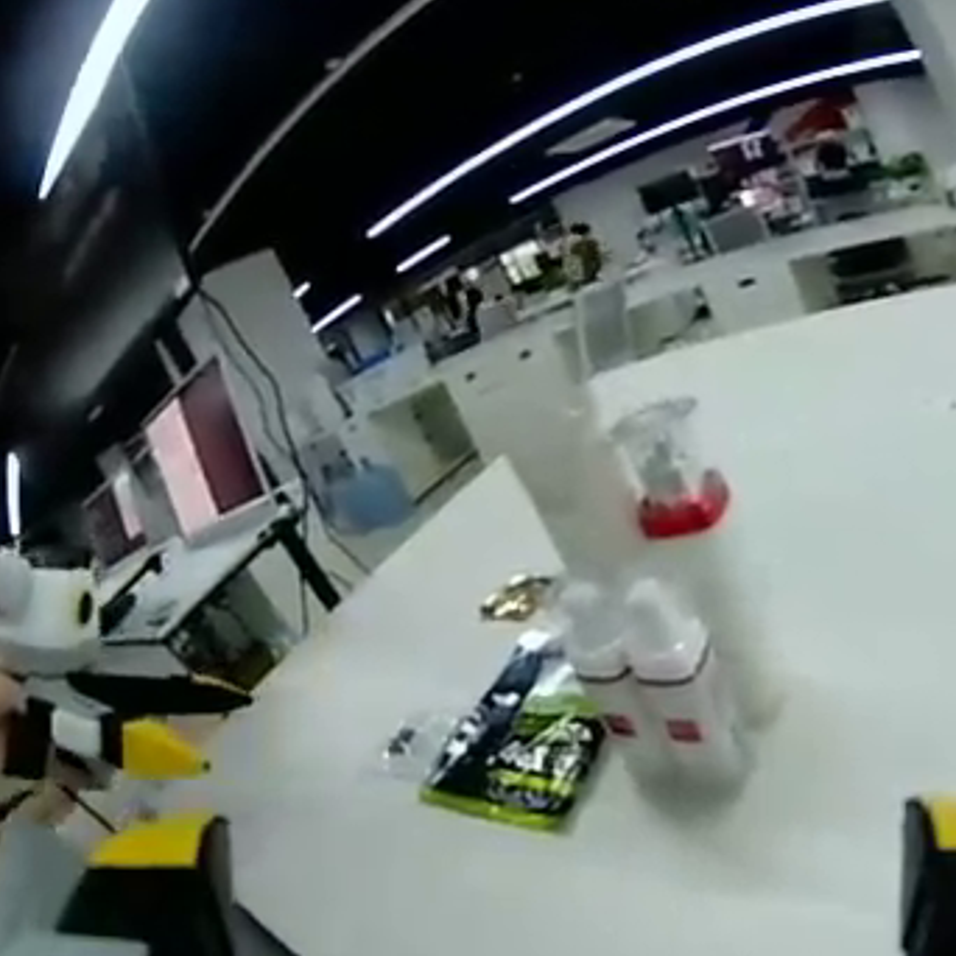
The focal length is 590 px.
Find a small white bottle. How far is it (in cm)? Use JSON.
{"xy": [691, 708], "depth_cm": 22.9}
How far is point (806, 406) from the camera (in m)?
0.612
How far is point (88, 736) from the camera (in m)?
0.225
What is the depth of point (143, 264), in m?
0.485
